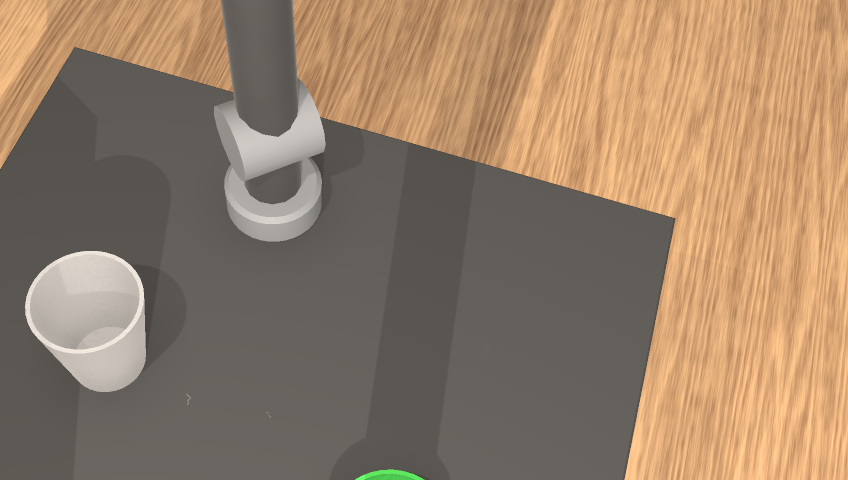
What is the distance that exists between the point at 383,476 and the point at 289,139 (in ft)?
0.82

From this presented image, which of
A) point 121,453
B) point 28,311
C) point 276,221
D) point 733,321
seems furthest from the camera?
point 733,321

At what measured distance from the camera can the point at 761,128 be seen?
2.02m

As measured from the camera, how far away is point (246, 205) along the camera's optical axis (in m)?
0.84

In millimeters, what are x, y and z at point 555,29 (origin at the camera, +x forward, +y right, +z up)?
(2108, 258, 413)

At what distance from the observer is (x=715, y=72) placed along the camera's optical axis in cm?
208.6

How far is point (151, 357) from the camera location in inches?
31.83

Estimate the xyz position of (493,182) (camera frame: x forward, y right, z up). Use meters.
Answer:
(0.915, 0.059, 0.049)

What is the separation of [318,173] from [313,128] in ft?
0.29

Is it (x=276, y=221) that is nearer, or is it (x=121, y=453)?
(x=121, y=453)

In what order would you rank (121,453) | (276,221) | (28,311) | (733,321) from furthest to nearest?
(733,321), (276,221), (121,453), (28,311)

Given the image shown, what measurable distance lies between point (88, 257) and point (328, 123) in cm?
26.5

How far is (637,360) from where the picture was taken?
84.1 centimetres

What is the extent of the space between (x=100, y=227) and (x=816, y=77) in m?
1.64

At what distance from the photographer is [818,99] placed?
207.3cm

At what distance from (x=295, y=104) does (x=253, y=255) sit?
0.15 metres

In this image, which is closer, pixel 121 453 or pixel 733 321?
pixel 121 453

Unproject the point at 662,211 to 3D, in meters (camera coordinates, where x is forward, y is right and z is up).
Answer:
(1.911, 0.424, 0.051)

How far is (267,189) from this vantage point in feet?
2.71

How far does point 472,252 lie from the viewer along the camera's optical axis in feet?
2.88

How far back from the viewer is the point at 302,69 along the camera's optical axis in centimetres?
200.6

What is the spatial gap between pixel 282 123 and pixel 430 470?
10.72 inches

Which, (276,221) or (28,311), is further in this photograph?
(276,221)
